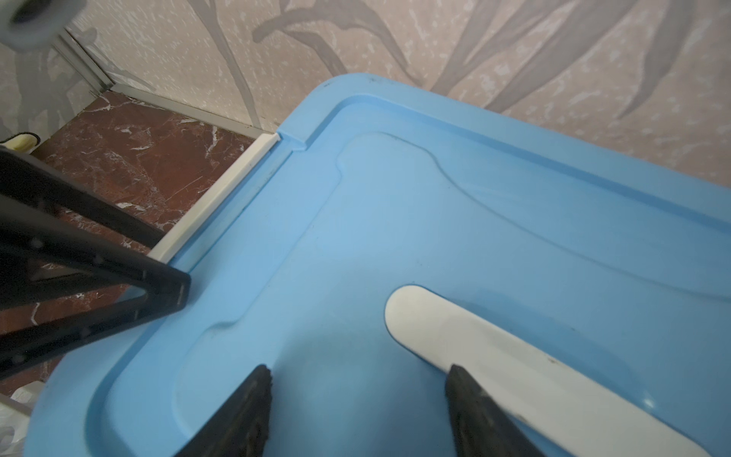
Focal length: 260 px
The surface at (647, 367) appears at a camera distance of 9.1 cm.
The surface at (90, 135) appears at a camera distance of 45.0 cm.
The surface at (174, 282) appears at a camera distance of 10.9 cm.
The surface at (95, 170) appears at a camera distance of 41.0 cm.
